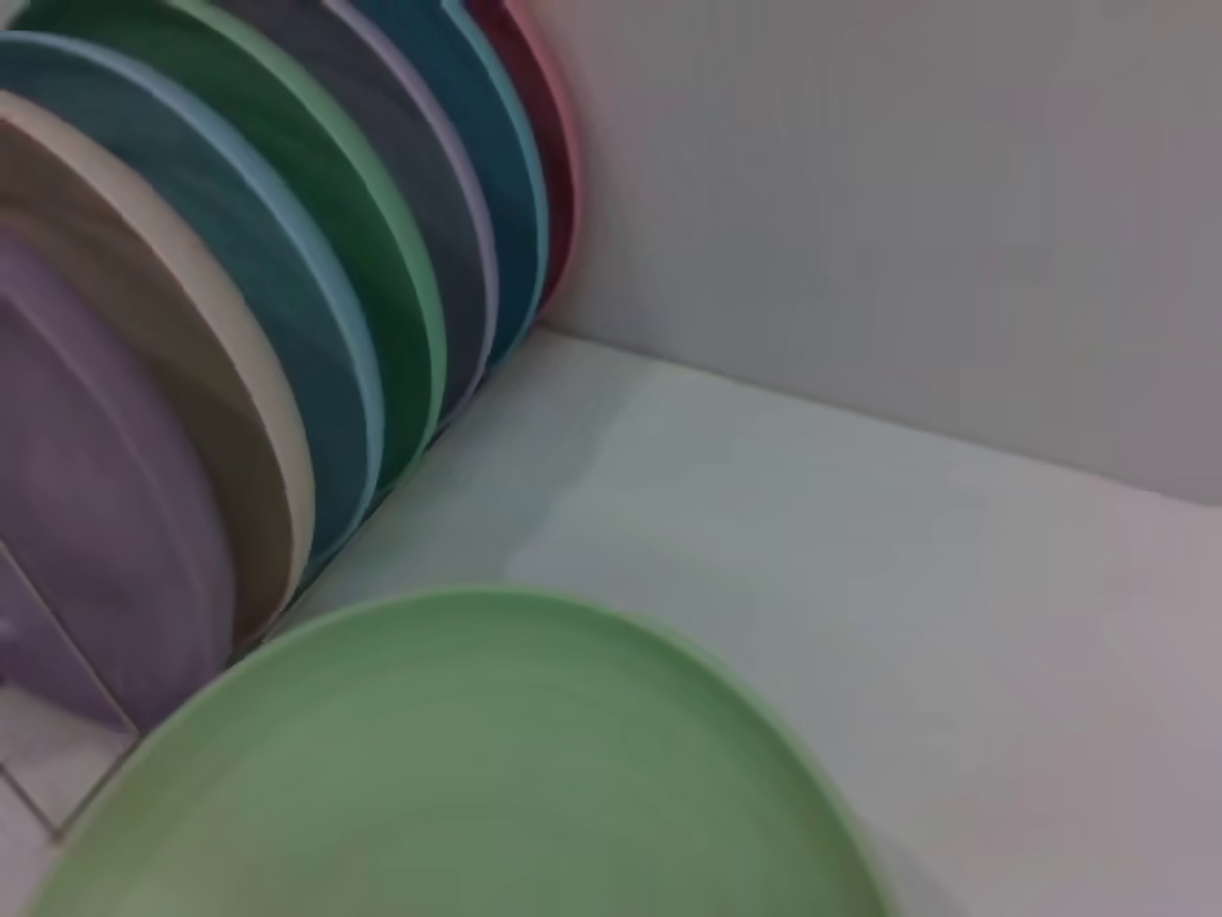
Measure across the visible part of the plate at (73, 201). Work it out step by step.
Physical size ≈ 14.4 cm
Opposite edges: (31, 103), (300, 572)
Size in pixels = √((300 − 31)² + (572 − 103)²) = 541 px
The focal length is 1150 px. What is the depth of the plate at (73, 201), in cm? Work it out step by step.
Distance = focal length × physical size / size in pixels = 1150 × 14.4 / 541 = 30.6 cm
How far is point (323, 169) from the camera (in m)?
0.34
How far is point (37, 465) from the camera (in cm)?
29.7
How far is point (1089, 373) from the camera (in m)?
0.41
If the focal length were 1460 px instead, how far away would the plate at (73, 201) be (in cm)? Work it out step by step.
Distance = focal length × physical size / size in pixels = 1460 × 14.4 / 541 = 38.9 cm
